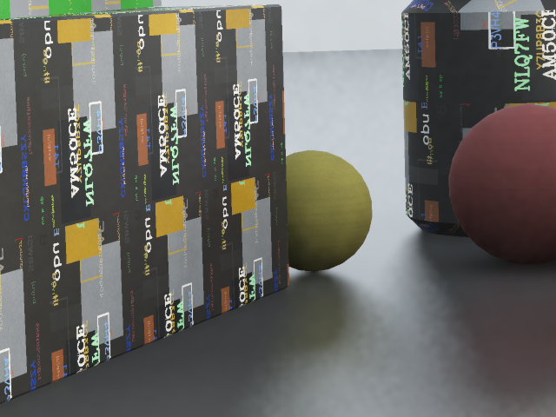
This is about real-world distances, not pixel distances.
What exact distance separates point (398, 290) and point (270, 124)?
6.9cm

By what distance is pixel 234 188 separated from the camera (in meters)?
0.68

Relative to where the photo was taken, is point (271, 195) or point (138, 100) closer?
point (138, 100)

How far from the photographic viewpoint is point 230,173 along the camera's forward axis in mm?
677

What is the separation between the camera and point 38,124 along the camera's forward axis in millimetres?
555

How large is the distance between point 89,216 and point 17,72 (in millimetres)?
56

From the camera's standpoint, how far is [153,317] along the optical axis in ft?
2.04

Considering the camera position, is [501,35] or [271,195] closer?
[271,195]

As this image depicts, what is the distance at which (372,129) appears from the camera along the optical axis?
146.6cm

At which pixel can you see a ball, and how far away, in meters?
(325, 210), 0.745 meters

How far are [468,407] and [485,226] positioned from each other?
0.776ft

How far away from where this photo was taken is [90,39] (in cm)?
58.3

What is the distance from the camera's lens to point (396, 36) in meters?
3.07

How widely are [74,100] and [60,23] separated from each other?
22mm

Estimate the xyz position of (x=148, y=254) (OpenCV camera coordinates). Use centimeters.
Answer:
(-3.7, 1.3, 61.9)

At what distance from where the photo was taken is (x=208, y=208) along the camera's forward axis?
0.66 m

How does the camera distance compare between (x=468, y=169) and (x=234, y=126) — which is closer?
(x=234, y=126)

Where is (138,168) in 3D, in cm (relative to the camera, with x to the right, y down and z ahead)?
(-4.0, -1.1, 61.3)
